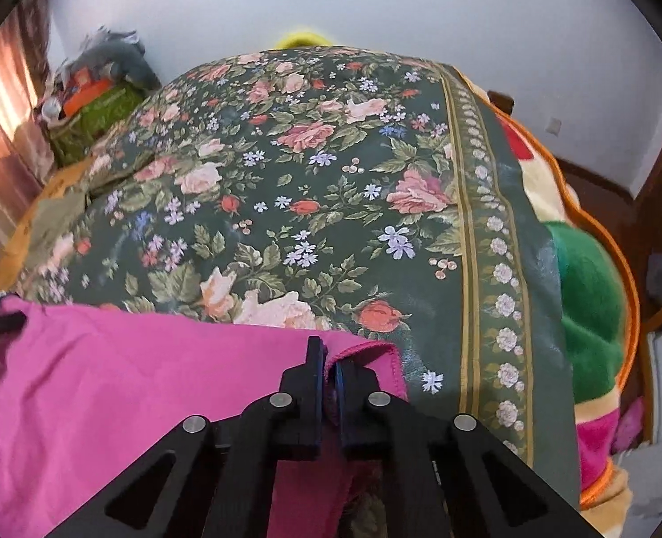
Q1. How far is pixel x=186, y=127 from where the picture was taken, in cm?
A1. 40.0cm

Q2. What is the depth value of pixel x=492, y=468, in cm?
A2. 4.8cm

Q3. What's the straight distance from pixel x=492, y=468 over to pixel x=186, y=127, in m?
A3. 0.559m

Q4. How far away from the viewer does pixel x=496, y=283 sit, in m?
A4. 0.128m

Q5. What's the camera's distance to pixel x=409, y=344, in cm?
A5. 11.8cm

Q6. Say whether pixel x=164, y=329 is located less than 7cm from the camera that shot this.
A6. No

